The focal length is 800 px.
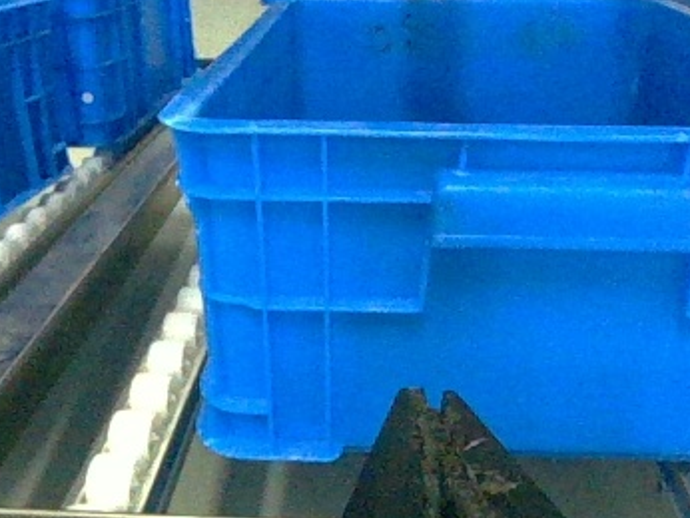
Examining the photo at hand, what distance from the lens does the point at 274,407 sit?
1.194 ft

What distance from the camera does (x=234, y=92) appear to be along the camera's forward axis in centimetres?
41.2

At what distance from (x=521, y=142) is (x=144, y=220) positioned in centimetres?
43.5

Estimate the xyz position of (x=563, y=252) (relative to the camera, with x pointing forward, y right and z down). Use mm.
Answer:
(323, 88, -3)

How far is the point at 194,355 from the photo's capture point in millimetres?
507

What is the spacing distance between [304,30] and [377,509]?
26.61 inches

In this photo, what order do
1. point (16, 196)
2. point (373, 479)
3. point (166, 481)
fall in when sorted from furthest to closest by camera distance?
point (16, 196) > point (166, 481) > point (373, 479)

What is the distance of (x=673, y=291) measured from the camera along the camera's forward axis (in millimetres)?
330

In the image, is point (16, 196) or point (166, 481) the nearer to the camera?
point (166, 481)

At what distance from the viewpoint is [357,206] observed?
318 millimetres

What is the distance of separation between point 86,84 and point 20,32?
12.1cm

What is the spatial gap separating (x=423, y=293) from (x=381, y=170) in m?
0.055

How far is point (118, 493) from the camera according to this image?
1.231 feet

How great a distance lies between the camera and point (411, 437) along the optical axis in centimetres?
8.7

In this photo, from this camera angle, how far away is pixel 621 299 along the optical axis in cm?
33.2

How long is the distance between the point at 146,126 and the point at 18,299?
0.471 metres

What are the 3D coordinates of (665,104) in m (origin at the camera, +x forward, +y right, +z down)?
(0.645, 0.256, -0.124)

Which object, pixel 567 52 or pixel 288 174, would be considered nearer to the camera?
pixel 288 174

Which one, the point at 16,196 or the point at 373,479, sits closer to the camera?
the point at 373,479

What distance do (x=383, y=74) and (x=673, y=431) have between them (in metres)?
0.450

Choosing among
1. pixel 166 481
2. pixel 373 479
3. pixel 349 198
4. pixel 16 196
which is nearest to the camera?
pixel 373 479

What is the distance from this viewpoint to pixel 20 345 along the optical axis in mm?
445

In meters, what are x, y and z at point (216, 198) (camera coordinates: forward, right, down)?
(0.317, -0.051, -0.024)
